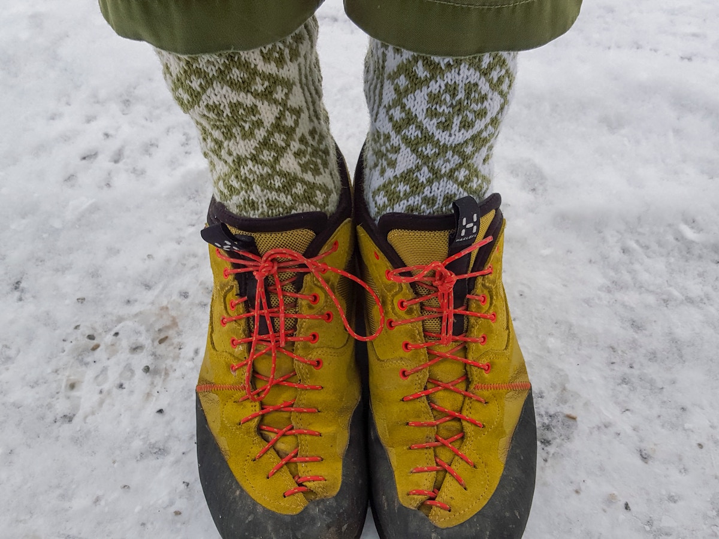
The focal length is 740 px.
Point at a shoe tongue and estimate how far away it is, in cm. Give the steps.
Pixel: (441, 244)
Edge pixels: (425, 329), (454, 201)
Span in pixels = sqrt((454 - 425)^2 + (329 - 201)^2) = 131 px
Real span: about 8.4 cm
Distance from the camera = focal length * real span / span in pixels = 740 * 8.4 / 131 = 47.5 cm
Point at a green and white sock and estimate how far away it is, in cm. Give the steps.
Pixel: (262, 125)
Edge pixels: (223, 53), (306, 209)
Span in pixels = sqrt((306 - 223)^2 + (209 - 53)^2) = 177 px
Real span: about 10.6 cm
Distance from the camera = focal length * real span / span in pixels = 740 * 10.6 / 177 = 44.3 cm
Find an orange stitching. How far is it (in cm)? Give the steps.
Pixel: (504, 387)
Edge pixels: (474, 387), (531, 385)
Span in pixels = sqrt((531 - 474)^2 + (387 - 385)^2) = 57 px
Real span: about 3.9 cm
Distance from the camera = focal length * real span / span in pixels = 740 * 3.9 / 57 = 50.6 cm
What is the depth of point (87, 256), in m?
0.653
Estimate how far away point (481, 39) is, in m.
0.362
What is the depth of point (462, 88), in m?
0.417
